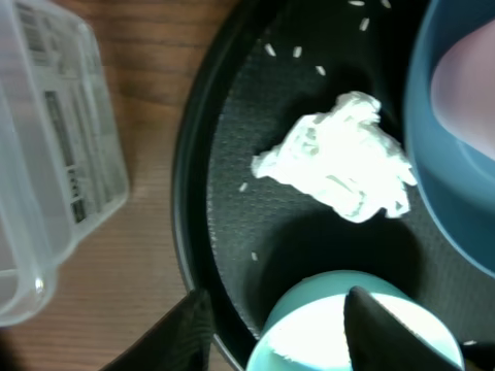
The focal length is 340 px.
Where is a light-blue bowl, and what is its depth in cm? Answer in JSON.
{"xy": [314, 300], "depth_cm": 17.3}
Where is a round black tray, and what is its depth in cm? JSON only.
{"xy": [257, 89], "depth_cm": 18.6}
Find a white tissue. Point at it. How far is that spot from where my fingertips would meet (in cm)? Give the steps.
Where the fingertips would meet: at (275, 304), depth ≈ 9.5 cm
White tissue: at (339, 160), depth ≈ 17.4 cm
Forward = object depth - fingertip depth = 17.4 - 9.5 = 7.9 cm
Right of the fingertips ≈ 3.3 cm
Down from the fingertips ≈ -4.7 cm
Total distance = √(forward² + right² + down²) = √(7.9² + 3.3² + (-4.7)²) = 9.8 cm
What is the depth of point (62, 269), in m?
0.220
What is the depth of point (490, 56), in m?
0.118
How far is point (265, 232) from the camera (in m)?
0.209
